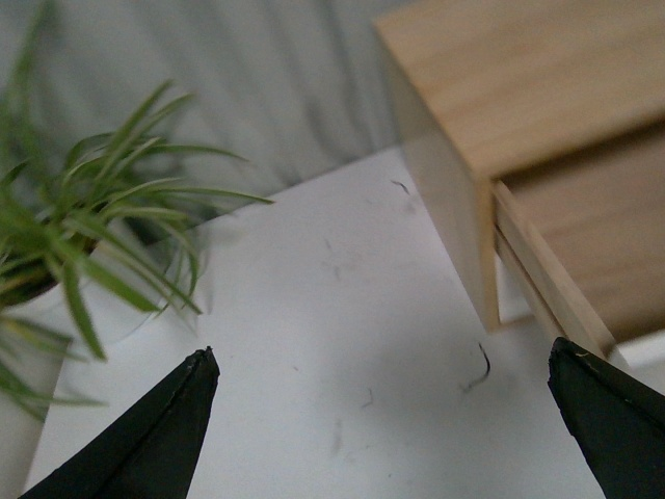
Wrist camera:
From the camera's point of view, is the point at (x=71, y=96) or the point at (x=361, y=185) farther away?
point at (x=361, y=185)
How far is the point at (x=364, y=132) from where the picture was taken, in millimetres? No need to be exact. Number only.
586
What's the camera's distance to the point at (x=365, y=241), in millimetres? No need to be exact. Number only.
519
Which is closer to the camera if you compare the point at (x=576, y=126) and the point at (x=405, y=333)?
point at (x=576, y=126)
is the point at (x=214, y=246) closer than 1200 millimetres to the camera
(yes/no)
yes
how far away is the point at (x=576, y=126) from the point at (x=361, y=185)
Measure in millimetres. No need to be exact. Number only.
366
